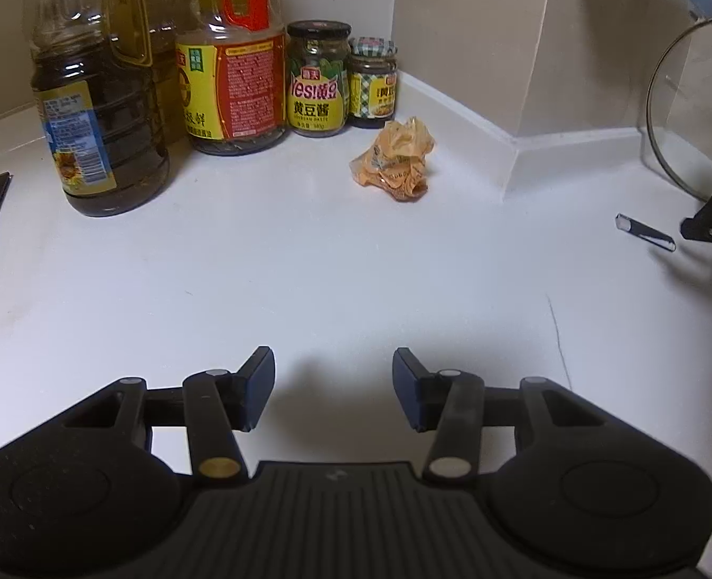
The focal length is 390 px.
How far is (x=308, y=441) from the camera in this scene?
19.2 centimetres

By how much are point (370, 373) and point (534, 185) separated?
27.0 centimetres

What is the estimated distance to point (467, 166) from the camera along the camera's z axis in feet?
1.23

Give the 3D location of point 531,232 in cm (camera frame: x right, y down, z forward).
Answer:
(15.7, -4.8, 32.6)

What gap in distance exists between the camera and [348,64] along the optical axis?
380mm

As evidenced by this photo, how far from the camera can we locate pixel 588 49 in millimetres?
285

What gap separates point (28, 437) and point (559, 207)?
42.4cm

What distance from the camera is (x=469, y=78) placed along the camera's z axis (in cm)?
34.4

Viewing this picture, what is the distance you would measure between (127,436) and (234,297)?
0.19 metres

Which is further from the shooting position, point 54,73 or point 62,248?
point 62,248

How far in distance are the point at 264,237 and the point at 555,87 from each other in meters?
0.30

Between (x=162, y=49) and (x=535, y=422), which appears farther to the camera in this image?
(x=162, y=49)

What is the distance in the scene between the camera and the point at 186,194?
32.5 centimetres

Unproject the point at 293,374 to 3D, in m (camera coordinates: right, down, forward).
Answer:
(-0.035, 0.048, 0.219)

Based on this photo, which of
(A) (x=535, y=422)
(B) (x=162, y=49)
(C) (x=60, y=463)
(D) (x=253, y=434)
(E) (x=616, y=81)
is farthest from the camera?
(E) (x=616, y=81)

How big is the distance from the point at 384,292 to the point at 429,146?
0.454 feet

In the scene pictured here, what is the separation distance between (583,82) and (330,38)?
0.26 m

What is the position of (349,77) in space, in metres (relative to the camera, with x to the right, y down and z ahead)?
(-0.005, -0.234, 0.392)

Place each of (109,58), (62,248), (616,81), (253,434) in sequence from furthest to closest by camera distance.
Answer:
(616,81)
(62,248)
(109,58)
(253,434)

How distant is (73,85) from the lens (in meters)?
0.21

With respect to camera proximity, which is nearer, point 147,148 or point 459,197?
point 147,148

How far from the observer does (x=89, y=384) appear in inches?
7.66

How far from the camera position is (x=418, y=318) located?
0.25m
